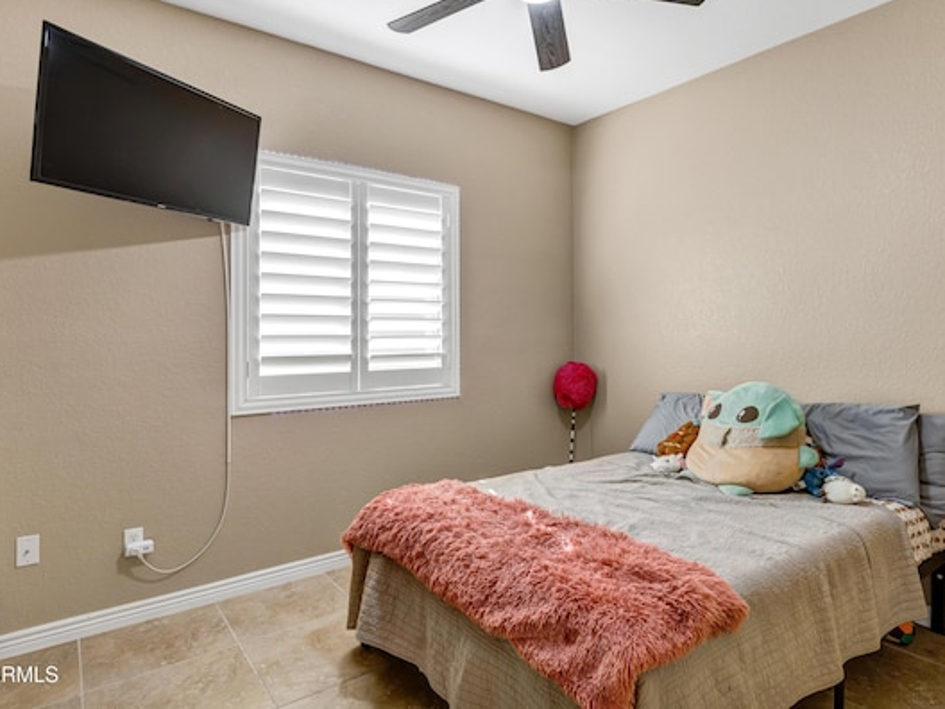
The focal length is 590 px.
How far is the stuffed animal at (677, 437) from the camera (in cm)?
296.1
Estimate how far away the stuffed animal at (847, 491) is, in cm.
231.6
